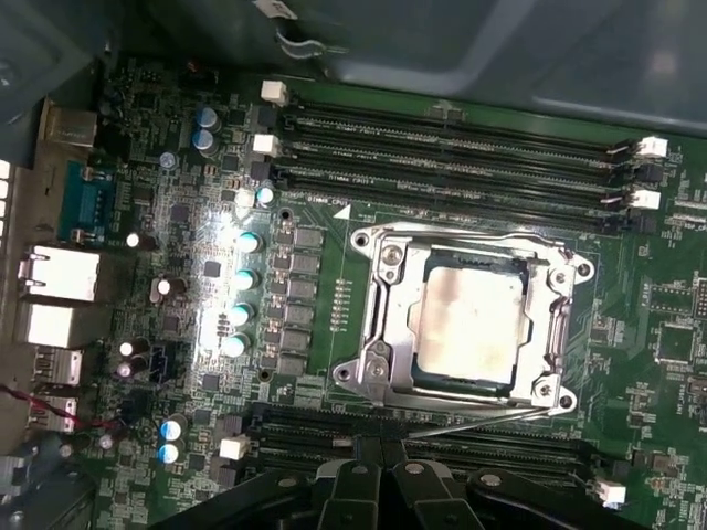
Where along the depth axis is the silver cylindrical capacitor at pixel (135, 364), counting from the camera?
17.0 cm
